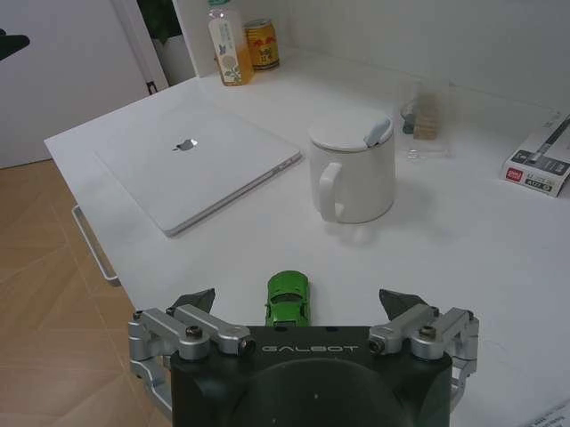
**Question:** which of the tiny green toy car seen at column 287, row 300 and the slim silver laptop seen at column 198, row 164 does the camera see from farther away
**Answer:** slim silver laptop

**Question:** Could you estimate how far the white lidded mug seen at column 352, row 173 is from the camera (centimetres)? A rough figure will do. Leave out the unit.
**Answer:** 34

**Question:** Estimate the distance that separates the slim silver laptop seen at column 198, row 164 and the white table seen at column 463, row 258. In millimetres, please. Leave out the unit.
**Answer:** 354

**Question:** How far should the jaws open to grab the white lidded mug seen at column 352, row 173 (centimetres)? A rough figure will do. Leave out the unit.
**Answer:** 9

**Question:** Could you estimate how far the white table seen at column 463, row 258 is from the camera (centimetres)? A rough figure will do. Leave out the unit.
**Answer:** 33

